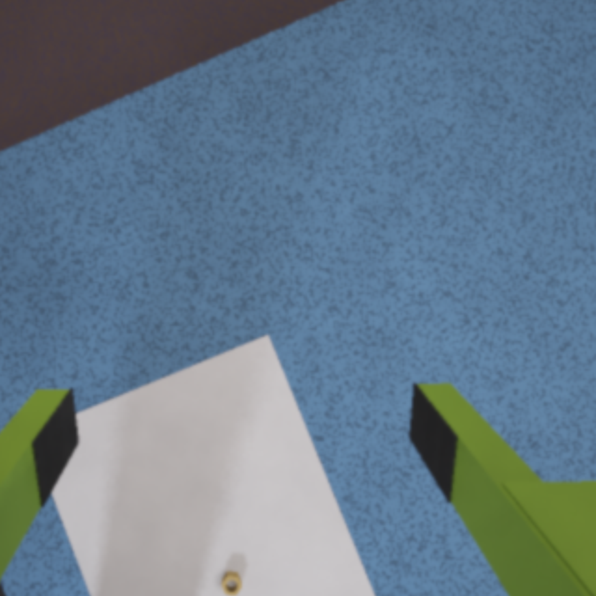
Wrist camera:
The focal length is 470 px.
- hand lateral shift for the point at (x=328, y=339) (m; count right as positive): 0.082
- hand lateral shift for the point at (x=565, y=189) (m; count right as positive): 0.305
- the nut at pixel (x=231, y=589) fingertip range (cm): 34.7
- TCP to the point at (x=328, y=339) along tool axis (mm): 265
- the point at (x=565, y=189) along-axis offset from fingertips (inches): 12.3
